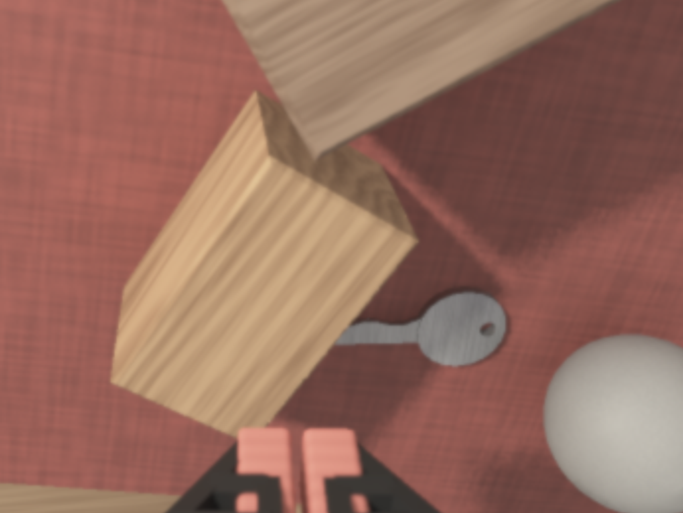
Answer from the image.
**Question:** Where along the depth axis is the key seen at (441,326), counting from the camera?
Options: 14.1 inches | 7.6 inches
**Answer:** 7.6 inches

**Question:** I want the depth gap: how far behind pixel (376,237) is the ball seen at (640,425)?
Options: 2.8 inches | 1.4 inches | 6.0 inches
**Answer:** 1.4 inches

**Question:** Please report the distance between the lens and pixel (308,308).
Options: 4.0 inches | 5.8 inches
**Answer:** 5.8 inches

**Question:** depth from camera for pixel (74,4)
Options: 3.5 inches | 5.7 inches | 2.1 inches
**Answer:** 5.7 inches

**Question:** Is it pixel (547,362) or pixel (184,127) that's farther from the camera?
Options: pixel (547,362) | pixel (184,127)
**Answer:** pixel (547,362)

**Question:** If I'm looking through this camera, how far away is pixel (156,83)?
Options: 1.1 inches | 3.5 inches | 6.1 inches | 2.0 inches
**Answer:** 6.1 inches

